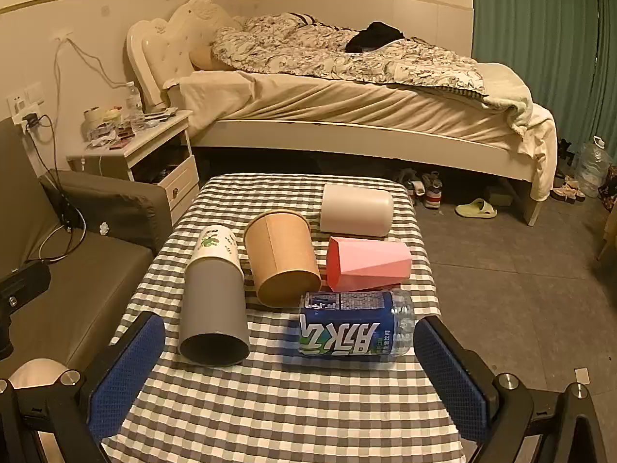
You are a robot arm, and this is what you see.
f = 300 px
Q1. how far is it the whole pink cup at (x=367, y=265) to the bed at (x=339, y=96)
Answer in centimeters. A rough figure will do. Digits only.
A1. 104

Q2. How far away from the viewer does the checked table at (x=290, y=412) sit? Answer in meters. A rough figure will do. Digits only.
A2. 0.25

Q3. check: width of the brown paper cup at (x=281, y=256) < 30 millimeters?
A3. no

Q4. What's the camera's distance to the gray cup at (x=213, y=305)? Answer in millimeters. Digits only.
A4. 273

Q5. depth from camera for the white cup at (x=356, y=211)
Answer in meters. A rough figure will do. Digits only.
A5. 0.41

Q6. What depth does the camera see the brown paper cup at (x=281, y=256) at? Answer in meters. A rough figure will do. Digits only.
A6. 0.31

